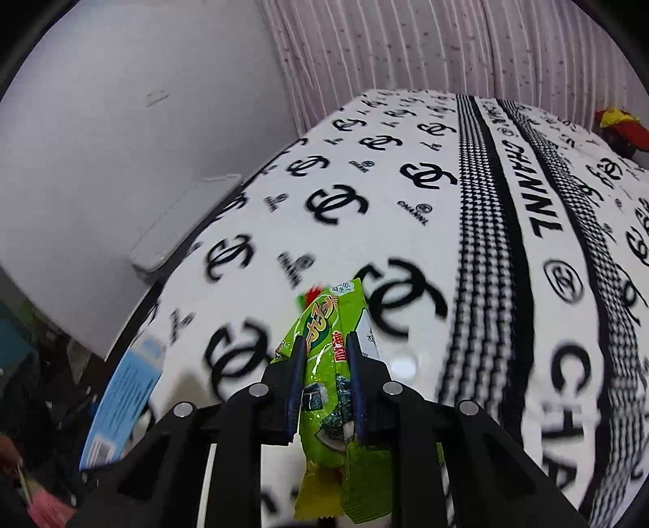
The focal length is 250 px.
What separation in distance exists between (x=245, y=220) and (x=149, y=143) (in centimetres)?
117.1

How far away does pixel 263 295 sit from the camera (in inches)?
12.49

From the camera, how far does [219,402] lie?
234 mm

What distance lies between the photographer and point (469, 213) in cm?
33.2

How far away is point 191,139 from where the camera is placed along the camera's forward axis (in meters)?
1.207

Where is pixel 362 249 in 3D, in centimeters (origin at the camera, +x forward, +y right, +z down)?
(33.1, 4.8, -4.4)

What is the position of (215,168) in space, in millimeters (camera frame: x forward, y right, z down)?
(1460, -756, -778)

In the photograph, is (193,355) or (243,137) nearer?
(193,355)

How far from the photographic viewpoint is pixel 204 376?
25.8 cm

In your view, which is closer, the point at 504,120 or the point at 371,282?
the point at 371,282

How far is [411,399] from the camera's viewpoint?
71mm

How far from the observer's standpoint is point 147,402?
0.818 ft

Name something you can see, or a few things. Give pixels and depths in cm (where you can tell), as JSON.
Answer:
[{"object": "white blanket", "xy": [404, 182], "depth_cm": 41.6}, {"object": "pink curtain", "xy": [445, 52]}, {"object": "green snack wrapper", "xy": [328, 389], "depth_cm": 10.3}]

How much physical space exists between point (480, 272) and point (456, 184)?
8.35 inches

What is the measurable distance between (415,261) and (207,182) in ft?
4.467

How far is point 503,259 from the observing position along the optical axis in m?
0.262

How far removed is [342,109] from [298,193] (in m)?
0.588

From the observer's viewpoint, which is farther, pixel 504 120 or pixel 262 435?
pixel 504 120
